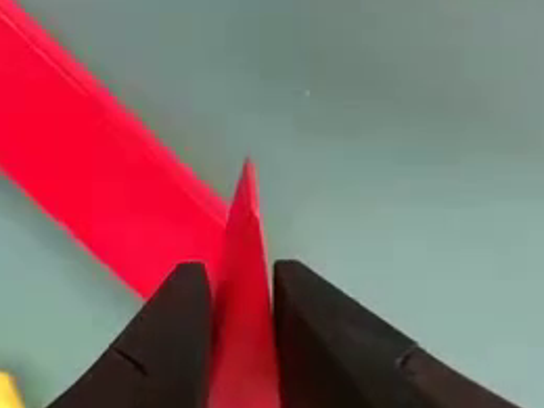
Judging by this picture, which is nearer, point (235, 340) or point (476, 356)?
point (235, 340)

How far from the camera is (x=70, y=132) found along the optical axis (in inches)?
6.22

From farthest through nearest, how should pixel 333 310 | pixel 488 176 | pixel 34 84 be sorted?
pixel 488 176 → pixel 34 84 → pixel 333 310

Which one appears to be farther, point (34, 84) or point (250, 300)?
point (34, 84)

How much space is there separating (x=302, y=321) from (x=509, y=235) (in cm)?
10.8

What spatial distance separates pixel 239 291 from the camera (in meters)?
0.101

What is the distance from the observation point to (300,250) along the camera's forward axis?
18.1 centimetres

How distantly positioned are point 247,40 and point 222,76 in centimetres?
1.0

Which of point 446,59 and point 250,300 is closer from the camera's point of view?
point 250,300

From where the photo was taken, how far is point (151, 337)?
7.7cm

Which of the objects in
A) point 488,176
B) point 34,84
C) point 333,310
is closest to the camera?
point 333,310

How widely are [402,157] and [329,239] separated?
2.8 centimetres

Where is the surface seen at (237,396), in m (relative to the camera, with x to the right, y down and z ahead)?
(-0.006, 0.029, 0.104)

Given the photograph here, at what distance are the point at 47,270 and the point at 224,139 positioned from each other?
0.203 ft

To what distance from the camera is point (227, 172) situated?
174 millimetres

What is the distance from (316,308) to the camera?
8.8 centimetres

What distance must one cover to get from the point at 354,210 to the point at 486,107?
0.131 feet

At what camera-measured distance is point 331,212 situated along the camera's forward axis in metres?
0.178

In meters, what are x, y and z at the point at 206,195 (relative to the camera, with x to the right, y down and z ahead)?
(-0.017, -0.002, 0.168)

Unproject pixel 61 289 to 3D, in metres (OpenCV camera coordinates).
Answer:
(-0.058, 0.024, 0.184)

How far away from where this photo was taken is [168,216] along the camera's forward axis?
165 millimetres

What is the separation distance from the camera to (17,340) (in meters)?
0.189
